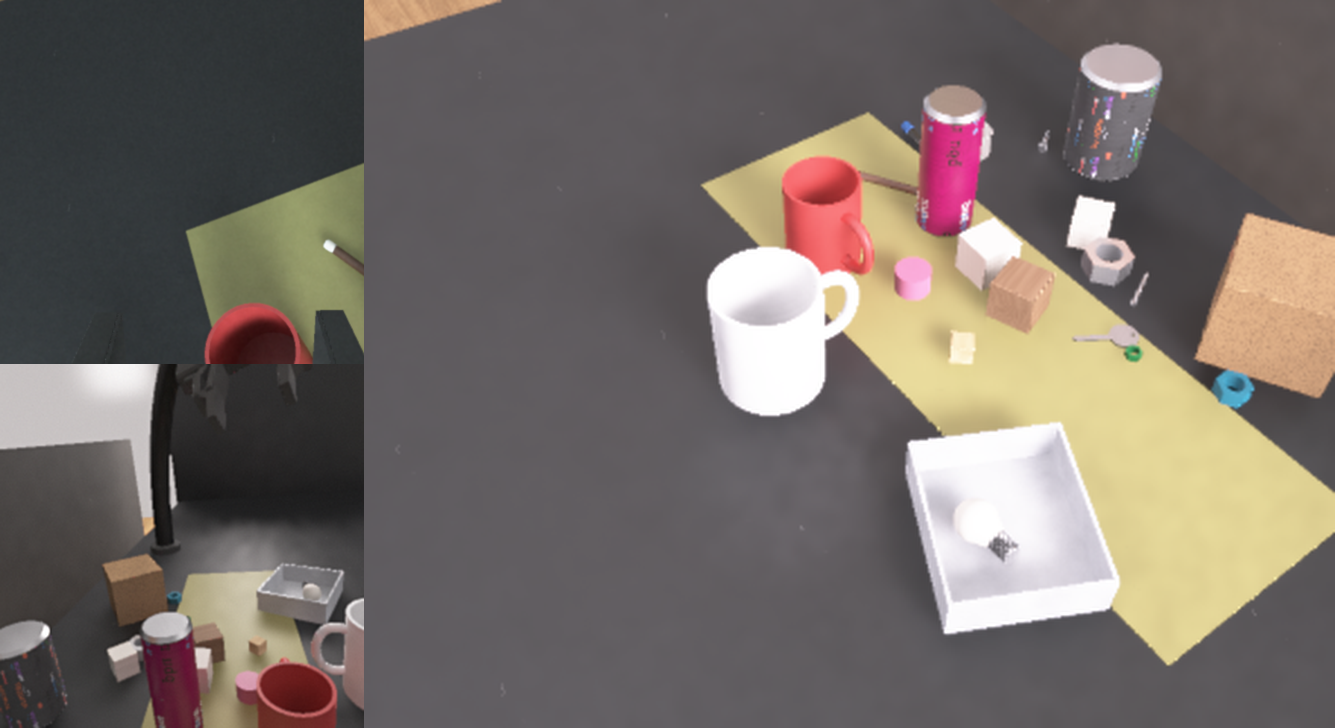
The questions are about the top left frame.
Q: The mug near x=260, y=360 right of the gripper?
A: yes
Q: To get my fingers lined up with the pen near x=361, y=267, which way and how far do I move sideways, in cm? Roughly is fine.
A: For the pen near x=361, y=267: 12 cm right.
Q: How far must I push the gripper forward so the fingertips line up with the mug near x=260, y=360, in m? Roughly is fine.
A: About 0.25 m, forward only.
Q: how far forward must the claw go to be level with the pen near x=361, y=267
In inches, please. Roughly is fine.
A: Close to 11 in.
